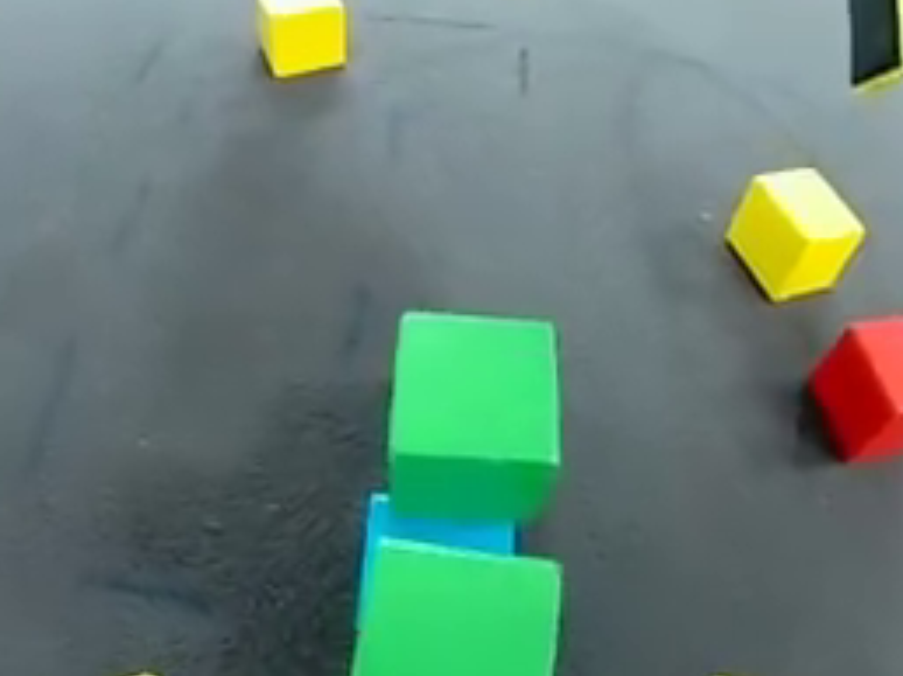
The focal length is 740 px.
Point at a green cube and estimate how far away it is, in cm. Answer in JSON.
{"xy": [460, 625], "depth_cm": 11.4}
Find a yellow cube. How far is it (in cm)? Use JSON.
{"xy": [796, 232], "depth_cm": 20.6}
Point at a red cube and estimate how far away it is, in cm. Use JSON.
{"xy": [880, 387], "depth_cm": 17.7}
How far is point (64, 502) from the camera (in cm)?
18.1
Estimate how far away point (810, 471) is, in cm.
19.7
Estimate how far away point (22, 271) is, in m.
0.22
